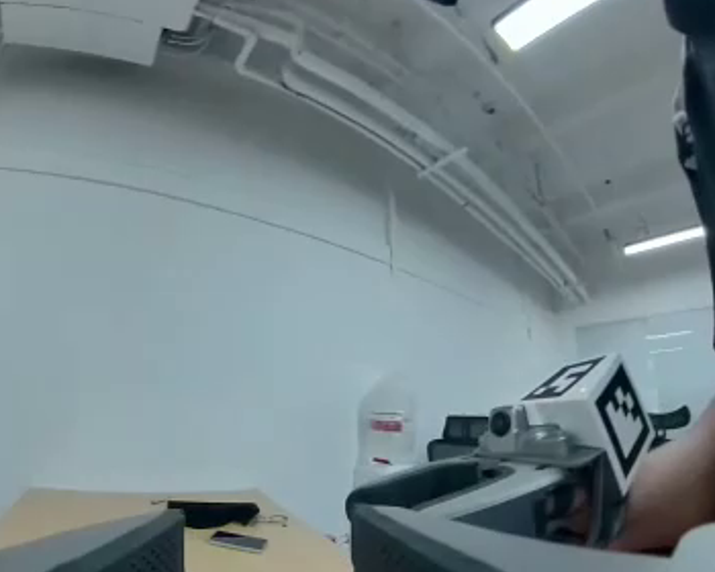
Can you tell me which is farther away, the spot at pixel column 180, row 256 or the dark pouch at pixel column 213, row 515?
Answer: the spot at pixel column 180, row 256
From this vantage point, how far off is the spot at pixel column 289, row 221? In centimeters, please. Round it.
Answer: approximately 188 cm
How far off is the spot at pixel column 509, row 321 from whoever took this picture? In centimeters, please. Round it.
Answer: approximately 360 cm
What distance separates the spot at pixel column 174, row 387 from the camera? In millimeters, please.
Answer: approximately 1149 mm
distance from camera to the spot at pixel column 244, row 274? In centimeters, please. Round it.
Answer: approximately 156 cm
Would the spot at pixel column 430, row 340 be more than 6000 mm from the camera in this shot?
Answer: no
